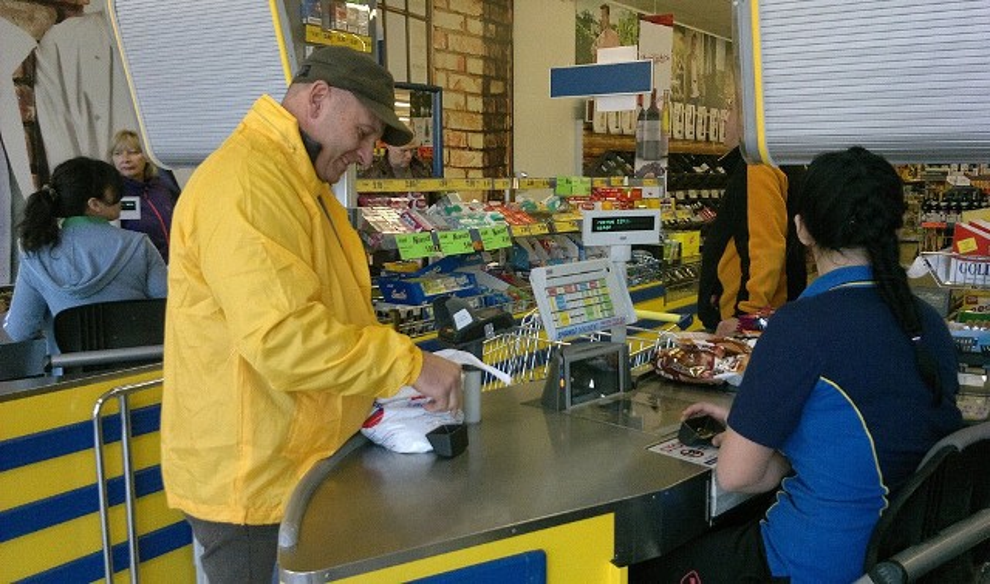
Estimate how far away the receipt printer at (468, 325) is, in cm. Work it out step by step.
Endpoints: (433, 314), (514, 325)
True size: about 21.4 cm
Apparent size = sqrt((514 - 433)^2 + (325 - 314)^2) = 82 px
Focal length: about 880 px
Depth = focal length * true size / apparent size = 880 * 21.4 / 82 = 229.7 cm
